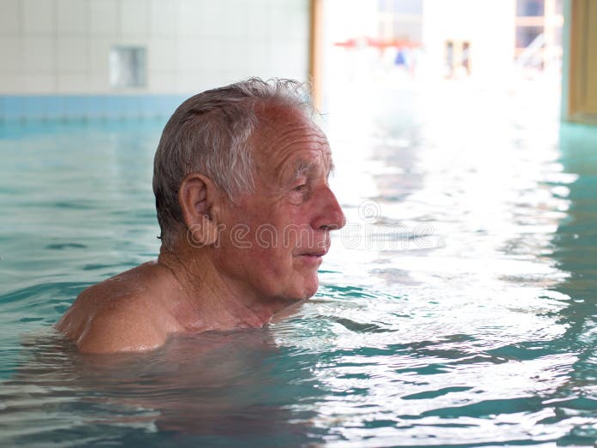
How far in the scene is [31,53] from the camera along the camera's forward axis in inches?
536

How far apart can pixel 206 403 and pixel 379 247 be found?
9.11ft

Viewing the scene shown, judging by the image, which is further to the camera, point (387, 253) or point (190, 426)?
point (387, 253)

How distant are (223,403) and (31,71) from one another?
40.0 feet

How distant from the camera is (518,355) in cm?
280

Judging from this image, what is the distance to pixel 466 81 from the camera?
2925 centimetres

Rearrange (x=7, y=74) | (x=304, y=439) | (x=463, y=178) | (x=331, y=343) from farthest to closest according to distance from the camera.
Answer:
(x=7, y=74) → (x=463, y=178) → (x=331, y=343) → (x=304, y=439)

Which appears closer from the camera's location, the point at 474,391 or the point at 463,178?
the point at 474,391

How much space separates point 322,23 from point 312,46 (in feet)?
1.44

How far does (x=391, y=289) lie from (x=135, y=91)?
11558 mm

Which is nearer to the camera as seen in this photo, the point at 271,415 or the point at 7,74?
the point at 271,415

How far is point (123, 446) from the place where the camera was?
6.62 ft

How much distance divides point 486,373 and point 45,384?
1.17 meters

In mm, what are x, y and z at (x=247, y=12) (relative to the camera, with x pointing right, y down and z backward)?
(-842, -3527, -15878)

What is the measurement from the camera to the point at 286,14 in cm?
1640

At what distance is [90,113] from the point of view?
562 inches

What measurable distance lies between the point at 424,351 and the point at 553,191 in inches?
185

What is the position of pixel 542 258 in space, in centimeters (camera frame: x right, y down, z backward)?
(118, 17, -456)

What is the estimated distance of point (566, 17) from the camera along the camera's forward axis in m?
15.7

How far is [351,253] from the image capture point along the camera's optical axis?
189 inches

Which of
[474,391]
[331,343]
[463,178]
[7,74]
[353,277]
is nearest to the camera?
[474,391]

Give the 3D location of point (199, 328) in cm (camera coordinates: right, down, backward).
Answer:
(-27, 29, -263)

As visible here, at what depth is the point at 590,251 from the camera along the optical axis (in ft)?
15.5
